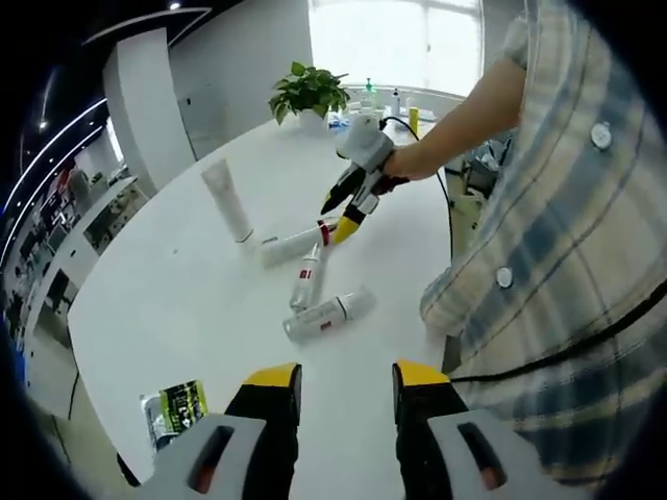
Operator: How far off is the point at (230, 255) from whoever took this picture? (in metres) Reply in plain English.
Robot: The depth of the point at (230, 255) is 0.397 m.
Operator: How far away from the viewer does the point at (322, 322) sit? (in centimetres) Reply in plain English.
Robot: The estimated depth of the point at (322, 322) from the camera is 27.7 cm.
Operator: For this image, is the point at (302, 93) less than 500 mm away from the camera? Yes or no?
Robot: no
